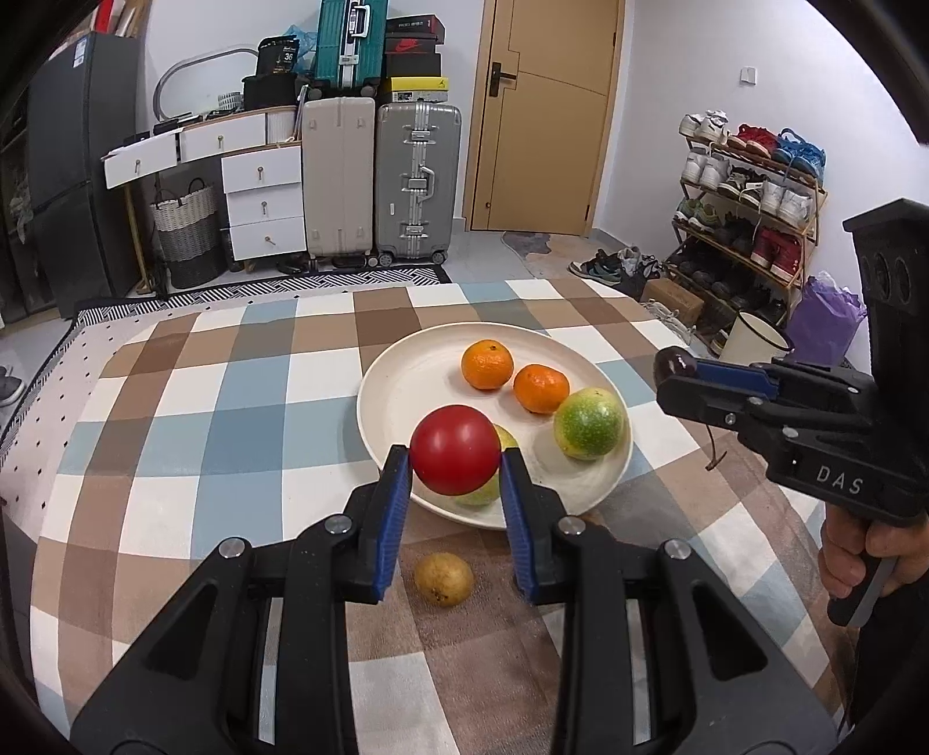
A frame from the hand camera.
Euclidean the small brown fruit at pixel x=443, y=578–the red tomato at pixel x=454, y=449 (millimeters): 84
measured distance the green passion fruit at pixel x=590, y=423 to the cream plate at pixel x=407, y=372 (millimeters): 147
the red tomato at pixel x=454, y=449 grasp width (millimeters): 30
camera depth of the cream plate at pixel x=407, y=372 (millimeters): 285
foreground pick, the green passion fruit at pixel x=590, y=423 vs the small brown fruit at pixel x=443, y=578: small brown fruit
